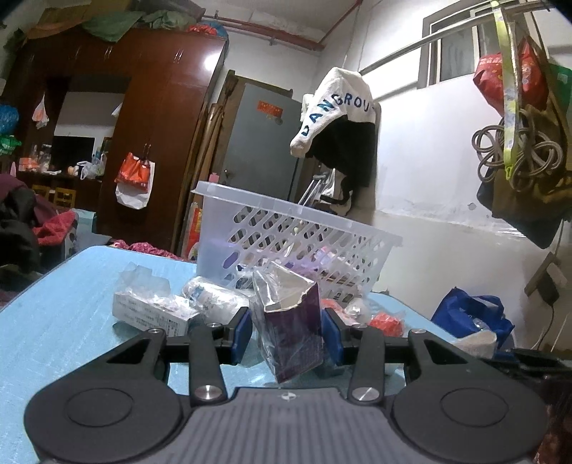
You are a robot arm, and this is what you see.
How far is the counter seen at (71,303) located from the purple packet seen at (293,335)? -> ~21.2 cm
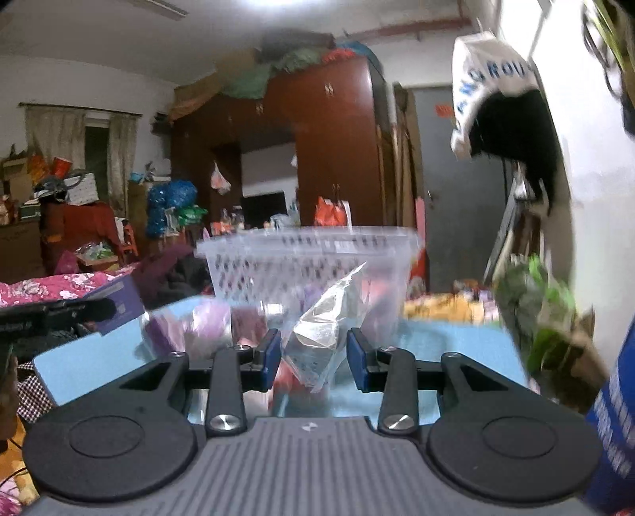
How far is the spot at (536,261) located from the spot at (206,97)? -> ~363.5 cm
